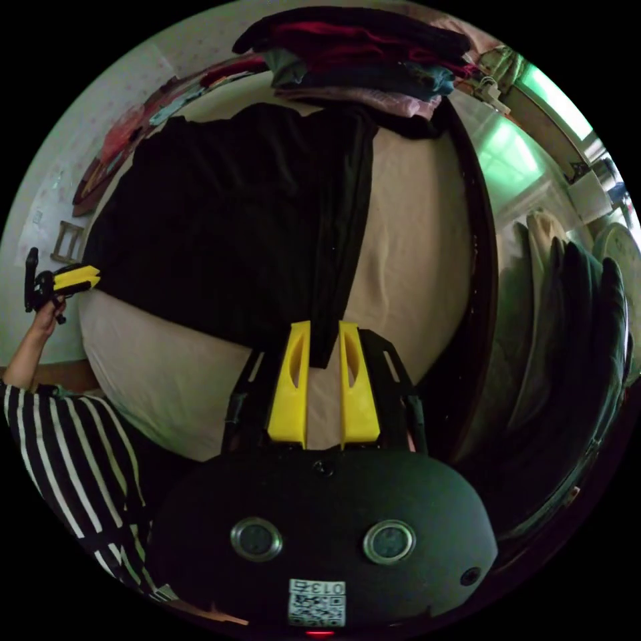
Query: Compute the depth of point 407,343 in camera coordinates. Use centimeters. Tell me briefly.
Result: Along the camera's viewing axis, point 407,343 is 18.7 cm out.
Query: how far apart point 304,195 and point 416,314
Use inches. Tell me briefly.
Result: distance from point 304,195 to point 416,314 is roughly 7.4 in
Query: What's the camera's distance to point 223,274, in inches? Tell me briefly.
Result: From the viewpoint of this photo, point 223,274 is 7.9 in away.
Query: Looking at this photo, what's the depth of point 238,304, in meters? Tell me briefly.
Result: Measured from the camera, point 238,304 is 0.199 m away.
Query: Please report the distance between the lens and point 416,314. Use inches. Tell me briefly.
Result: From the viewpoint of this photo, point 416,314 is 7.3 in away.
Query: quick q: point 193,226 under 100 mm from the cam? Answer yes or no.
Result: no
